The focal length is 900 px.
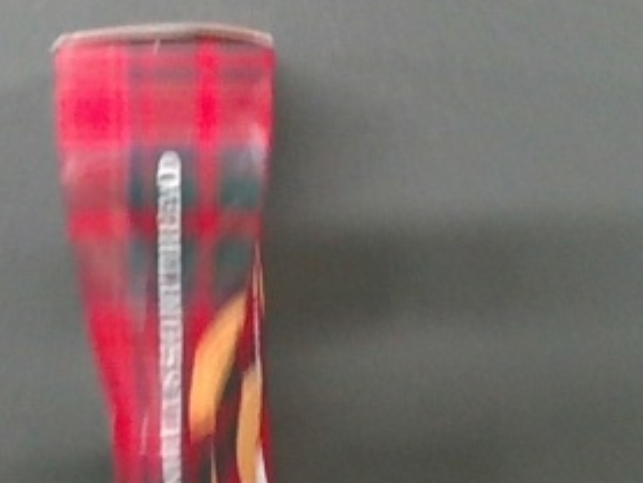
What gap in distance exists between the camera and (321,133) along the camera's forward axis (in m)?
0.246

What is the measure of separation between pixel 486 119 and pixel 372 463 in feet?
0.331

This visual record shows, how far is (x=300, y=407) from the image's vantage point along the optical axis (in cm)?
25.6

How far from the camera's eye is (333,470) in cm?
26.0

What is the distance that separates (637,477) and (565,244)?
2.89 inches

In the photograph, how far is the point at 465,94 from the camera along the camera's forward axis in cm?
25.1

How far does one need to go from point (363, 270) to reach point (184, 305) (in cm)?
9.6

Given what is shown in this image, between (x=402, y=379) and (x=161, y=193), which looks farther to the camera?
(x=402, y=379)

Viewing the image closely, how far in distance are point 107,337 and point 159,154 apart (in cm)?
3.6

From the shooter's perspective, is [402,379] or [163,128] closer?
[163,128]

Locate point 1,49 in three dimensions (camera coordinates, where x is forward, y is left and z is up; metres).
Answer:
(0.229, 0.084, 0.050)

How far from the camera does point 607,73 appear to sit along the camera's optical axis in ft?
0.841

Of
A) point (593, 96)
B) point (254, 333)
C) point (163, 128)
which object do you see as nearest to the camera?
point (163, 128)

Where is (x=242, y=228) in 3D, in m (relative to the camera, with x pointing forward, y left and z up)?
(0.171, 0.015, 0.002)

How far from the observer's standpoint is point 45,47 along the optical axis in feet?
0.757

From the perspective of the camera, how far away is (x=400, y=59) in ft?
0.809

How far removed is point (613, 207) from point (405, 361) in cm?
7.0

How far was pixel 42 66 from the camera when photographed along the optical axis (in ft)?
0.759

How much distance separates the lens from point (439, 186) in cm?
25.3

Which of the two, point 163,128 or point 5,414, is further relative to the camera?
point 5,414

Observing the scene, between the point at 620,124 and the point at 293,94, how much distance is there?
0.291ft

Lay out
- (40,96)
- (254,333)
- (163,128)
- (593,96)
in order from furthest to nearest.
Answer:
1. (593,96)
2. (40,96)
3. (254,333)
4. (163,128)

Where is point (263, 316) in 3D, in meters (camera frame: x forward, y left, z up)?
(0.250, 0.017, -0.021)
